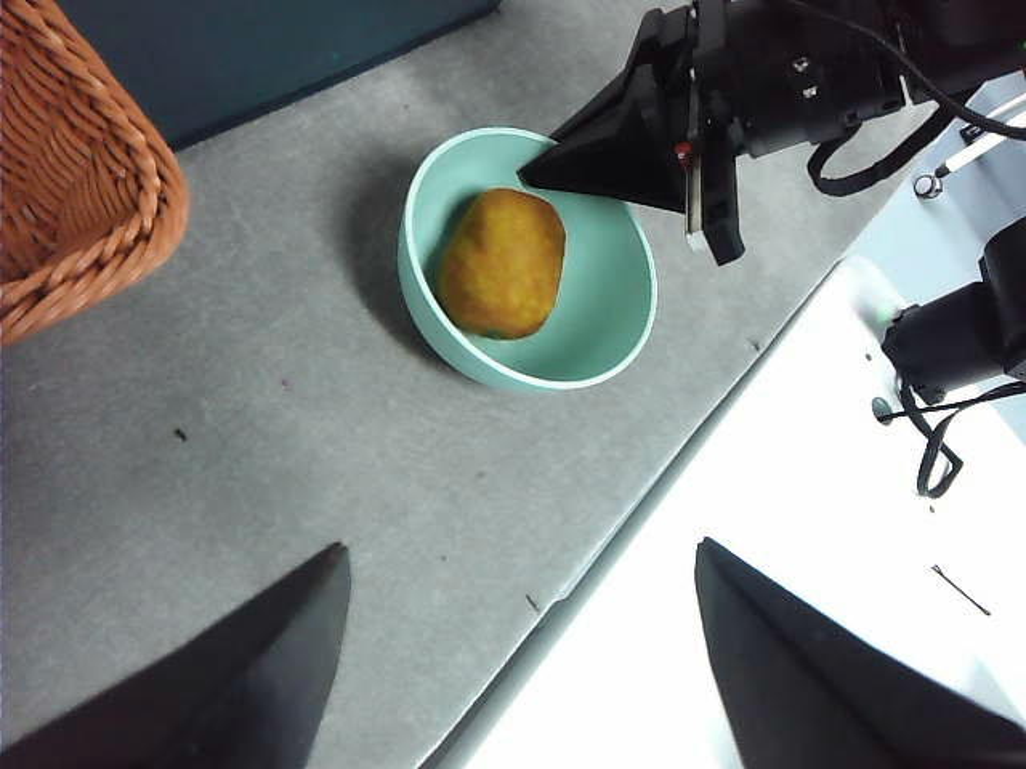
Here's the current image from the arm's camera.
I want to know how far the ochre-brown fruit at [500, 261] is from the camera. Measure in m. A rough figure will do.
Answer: I'd say 0.31 metres.
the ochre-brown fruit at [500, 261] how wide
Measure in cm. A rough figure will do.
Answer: 5 centimetres
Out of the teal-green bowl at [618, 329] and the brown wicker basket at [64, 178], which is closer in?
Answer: The brown wicker basket, it seems.
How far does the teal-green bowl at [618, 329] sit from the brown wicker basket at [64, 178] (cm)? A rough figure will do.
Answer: 22 centimetres
